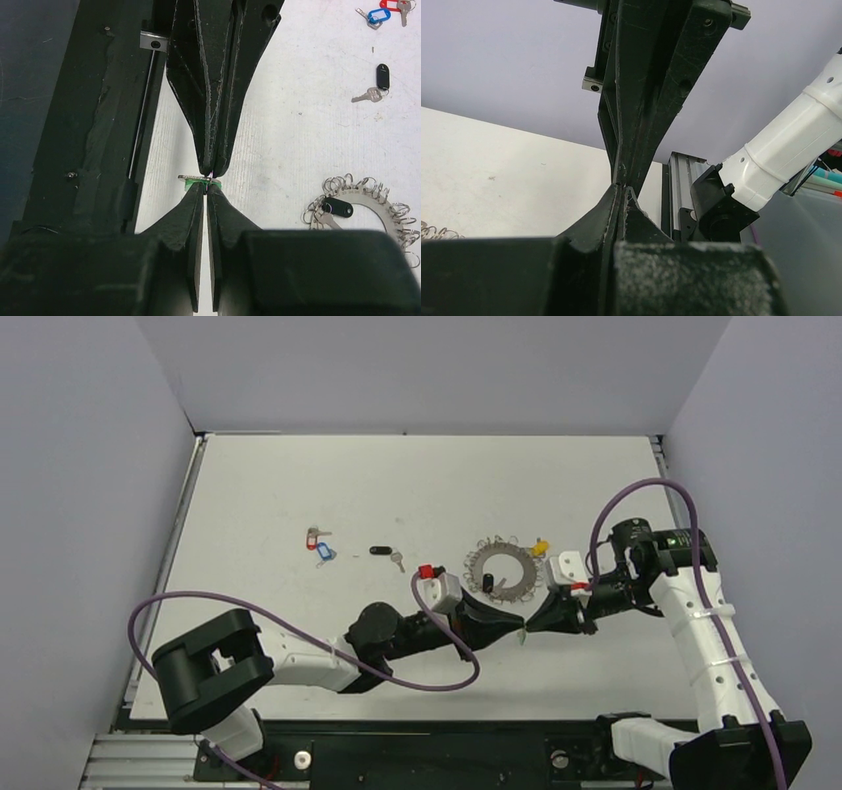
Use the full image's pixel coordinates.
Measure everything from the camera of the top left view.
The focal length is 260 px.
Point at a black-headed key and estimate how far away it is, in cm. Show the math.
Location: (335, 209)
Edges: (322, 202), (353, 211)
Size in the image = sqrt((353 - 322)**2 + (211 - 202)**2) = 32 px
True size ~ 4.8 cm
Distance from the camera = focal length * true size / size in the image = 260 * 4.8 / 32 = 39.0 cm
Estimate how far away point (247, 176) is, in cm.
37.5
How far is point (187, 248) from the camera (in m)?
0.071
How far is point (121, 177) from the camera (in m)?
0.366
